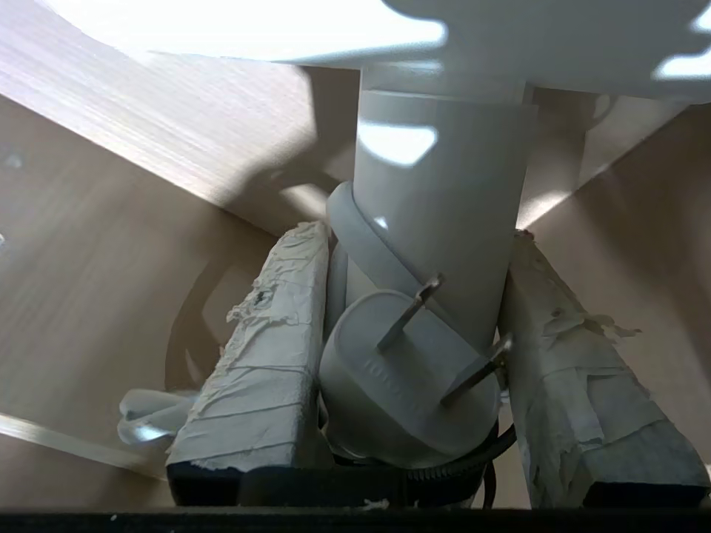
As far as I can tell, the spot at pixel (155, 380) is 179 millimetres from the camera.
The spot at pixel (267, 199) has a depth from the camera of 229 millimetres.
The range from the camera to the spot at pixel (7, 466) is 150 millimetres.
The spot at pixel (172, 303) sits 199 millimetres from the camera.
